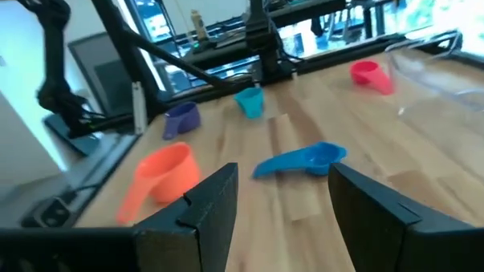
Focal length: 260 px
Q: how far is the blue cup seen at [250, 107] off the gripper centerline, left or right? I need it in millimetres. Format: JSON Use signs: + is right.
A: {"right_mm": -36}
Q: What's the approach-axis offset to the blue cup seen at [250, 107] from the fingertips? I need it in millimetres. Format: JSON
A: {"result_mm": 433}
